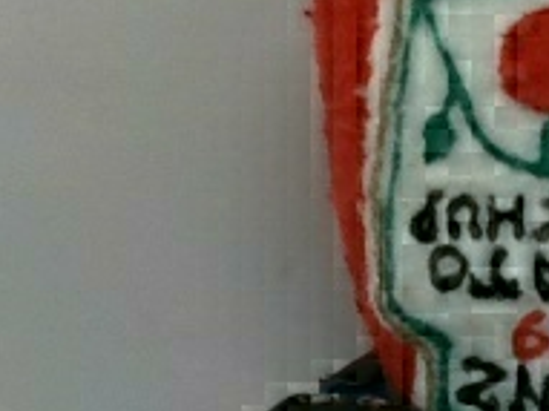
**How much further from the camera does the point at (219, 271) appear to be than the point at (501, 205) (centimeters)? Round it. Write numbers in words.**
Six centimetres

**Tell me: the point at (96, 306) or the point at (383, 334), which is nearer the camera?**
The point at (383, 334)

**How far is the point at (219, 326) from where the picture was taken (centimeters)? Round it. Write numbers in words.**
Eighteen centimetres

